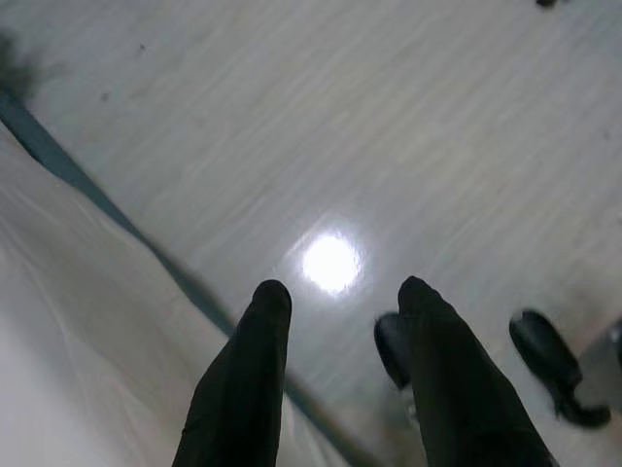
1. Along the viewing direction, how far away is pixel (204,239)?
about 0.729m
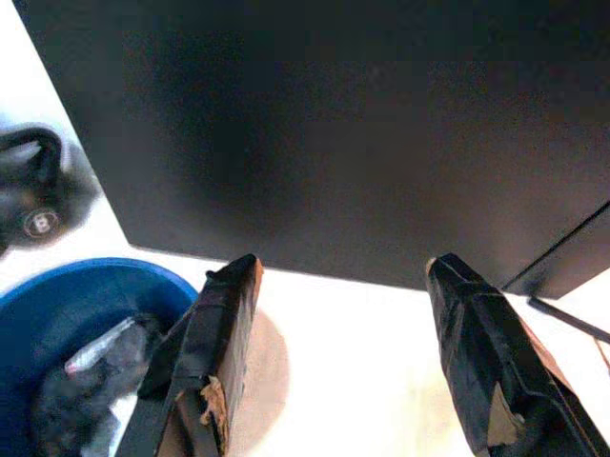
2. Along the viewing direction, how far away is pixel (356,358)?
about 0.771m
